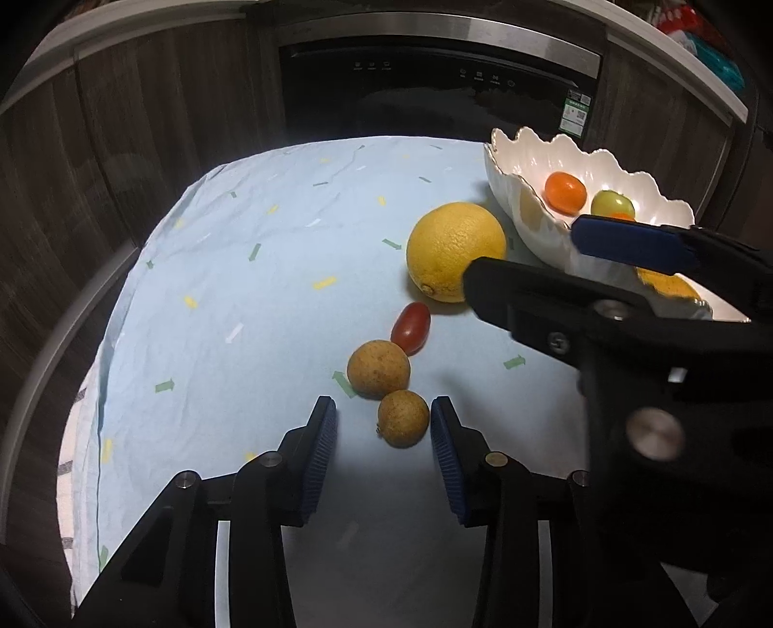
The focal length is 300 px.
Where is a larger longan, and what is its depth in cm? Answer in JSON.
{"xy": [378, 369], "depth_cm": 12.1}
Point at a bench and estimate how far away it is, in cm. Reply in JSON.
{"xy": [232, 290], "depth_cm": 17.1}
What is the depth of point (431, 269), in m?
0.143
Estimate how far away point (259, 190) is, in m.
0.253
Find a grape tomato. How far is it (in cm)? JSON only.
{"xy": [410, 328], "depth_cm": 14.6}
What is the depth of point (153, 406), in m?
0.120
